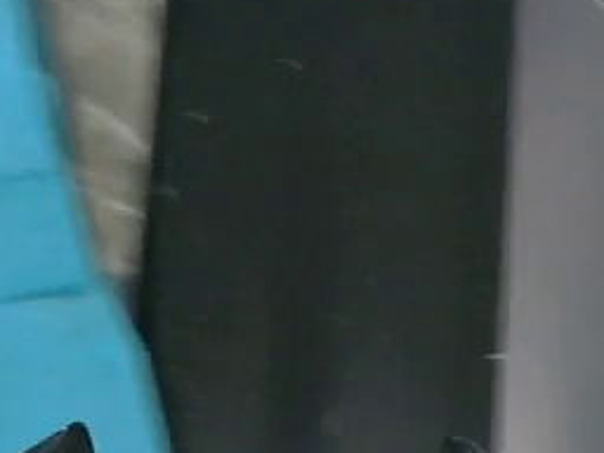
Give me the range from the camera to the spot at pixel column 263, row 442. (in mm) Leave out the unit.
291
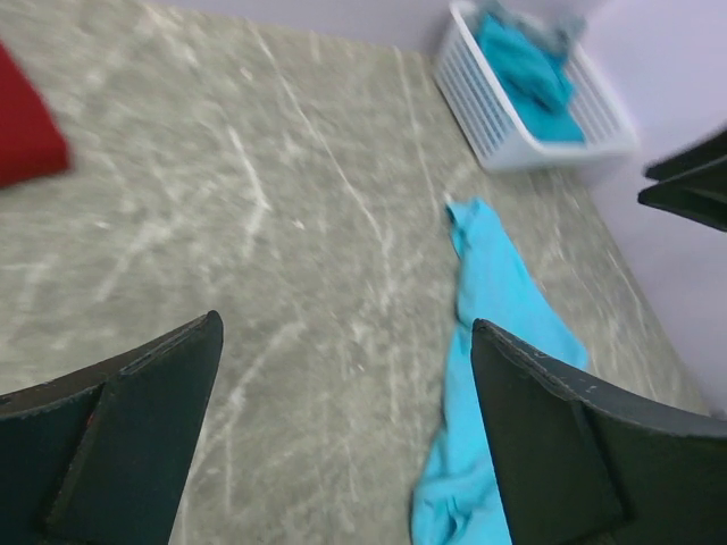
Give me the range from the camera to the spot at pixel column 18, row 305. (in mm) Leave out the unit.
310
